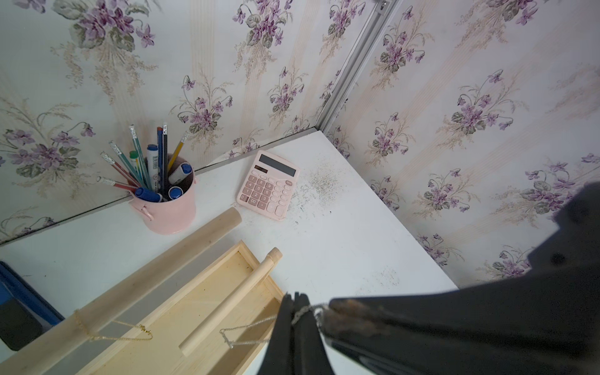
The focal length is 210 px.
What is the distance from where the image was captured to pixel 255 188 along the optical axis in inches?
19.64

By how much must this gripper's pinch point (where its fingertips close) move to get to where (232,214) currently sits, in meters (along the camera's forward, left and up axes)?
(0.109, 0.061, 0.024)

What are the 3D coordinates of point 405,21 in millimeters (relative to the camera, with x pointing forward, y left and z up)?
(508, -265, 370)

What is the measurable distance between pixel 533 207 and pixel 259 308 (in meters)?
0.625

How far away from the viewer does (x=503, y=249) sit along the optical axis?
21.10 inches

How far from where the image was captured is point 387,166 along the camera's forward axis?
674 mm

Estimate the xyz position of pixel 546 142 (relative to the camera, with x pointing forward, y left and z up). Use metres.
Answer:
(0.422, -0.502, 0.079)

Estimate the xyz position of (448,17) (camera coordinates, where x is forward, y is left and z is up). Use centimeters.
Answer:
(45.5, -33.0, 33.9)

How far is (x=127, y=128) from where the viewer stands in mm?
343

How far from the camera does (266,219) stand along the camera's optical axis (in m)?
0.489

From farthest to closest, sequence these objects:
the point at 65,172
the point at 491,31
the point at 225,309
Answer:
the point at 491,31
the point at 65,172
the point at 225,309

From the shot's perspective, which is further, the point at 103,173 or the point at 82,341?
the point at 103,173

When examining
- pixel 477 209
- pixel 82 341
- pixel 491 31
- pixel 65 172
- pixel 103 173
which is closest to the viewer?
pixel 82 341

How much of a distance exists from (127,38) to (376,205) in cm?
63.5

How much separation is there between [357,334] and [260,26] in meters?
0.442

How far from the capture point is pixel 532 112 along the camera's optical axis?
1.378 ft

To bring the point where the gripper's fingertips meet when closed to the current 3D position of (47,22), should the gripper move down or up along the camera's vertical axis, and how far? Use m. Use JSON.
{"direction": "up", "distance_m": 0.207}

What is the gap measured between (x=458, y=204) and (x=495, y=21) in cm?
38.8

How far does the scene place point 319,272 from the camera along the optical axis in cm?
46.6

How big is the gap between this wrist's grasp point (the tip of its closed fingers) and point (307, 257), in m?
0.393

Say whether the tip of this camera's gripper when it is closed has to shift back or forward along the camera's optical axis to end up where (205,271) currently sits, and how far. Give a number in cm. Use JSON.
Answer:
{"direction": "forward", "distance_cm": 26.3}

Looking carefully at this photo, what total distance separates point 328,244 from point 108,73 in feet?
1.588

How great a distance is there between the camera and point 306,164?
62.9cm

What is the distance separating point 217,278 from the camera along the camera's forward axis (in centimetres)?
38.9

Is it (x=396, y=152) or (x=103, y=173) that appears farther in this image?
(x=396, y=152)

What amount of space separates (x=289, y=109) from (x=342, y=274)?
1.421 feet
